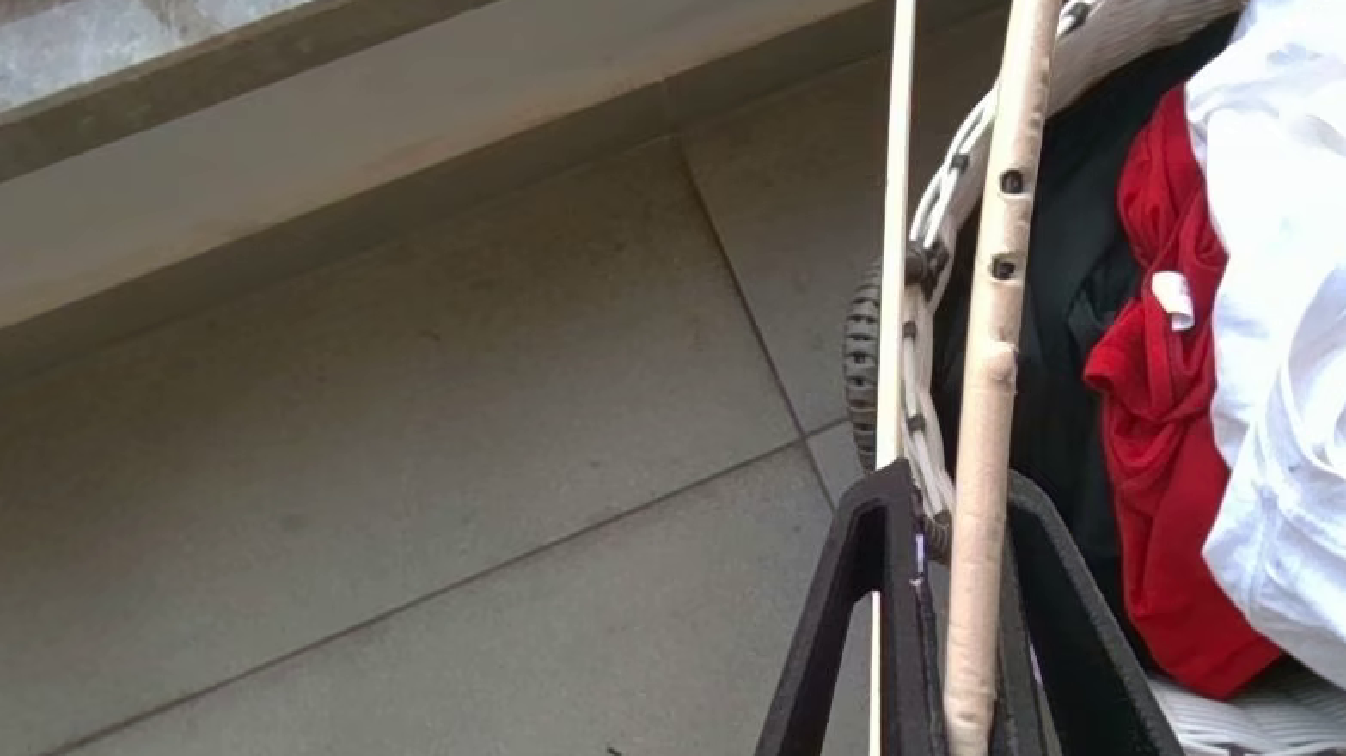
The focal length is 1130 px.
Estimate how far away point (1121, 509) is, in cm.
47.7
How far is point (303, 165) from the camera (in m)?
0.638
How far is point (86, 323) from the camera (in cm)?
70.6
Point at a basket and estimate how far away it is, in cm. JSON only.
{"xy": [1300, 731], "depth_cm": 48.1}
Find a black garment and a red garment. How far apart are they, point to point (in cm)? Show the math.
Black garment: at (1080, 287), depth ≈ 47.7 cm
Red garment: at (1149, 370), depth ≈ 45.6 cm
Offset in the image plane ≈ 4.5 cm
Depth offset = 47.7 - 45.6 = 2.1 cm
Straight-line distance = √(offset in the image plane² + depth offset²) = √(4.5² + 2.1²) = 5.0 cm
